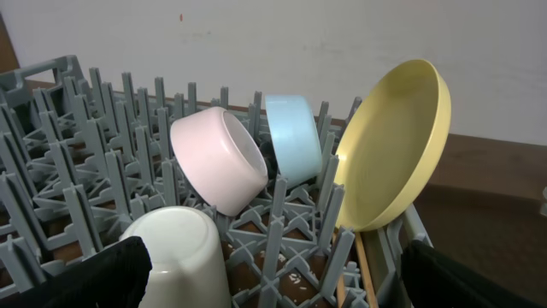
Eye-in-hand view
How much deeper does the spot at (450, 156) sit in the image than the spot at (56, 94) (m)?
0.119 m
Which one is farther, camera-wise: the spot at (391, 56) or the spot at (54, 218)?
The spot at (391, 56)
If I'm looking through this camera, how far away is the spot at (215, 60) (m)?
0.567 m
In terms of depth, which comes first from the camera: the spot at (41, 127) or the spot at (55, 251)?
The spot at (55, 251)
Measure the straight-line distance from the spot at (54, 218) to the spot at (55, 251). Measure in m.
0.041 m
